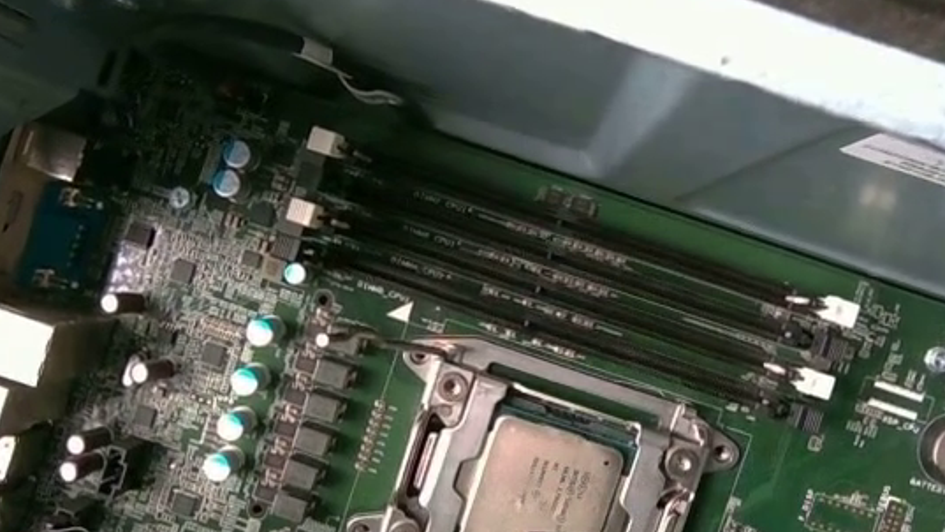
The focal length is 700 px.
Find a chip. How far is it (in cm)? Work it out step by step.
Location: (544, 478)
Endpoints: (473, 479), (604, 522)
Apparent span = sqrt((604 - 473)**2 + (522 - 479)**2) = 138 px
Physical span ~ 3.9 cm
Depth = focal length * physical span / apparent span = 700 * 3.9 / 138 = 19.8 cm
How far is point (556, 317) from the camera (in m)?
0.204
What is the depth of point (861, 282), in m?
0.204
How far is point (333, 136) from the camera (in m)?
0.188
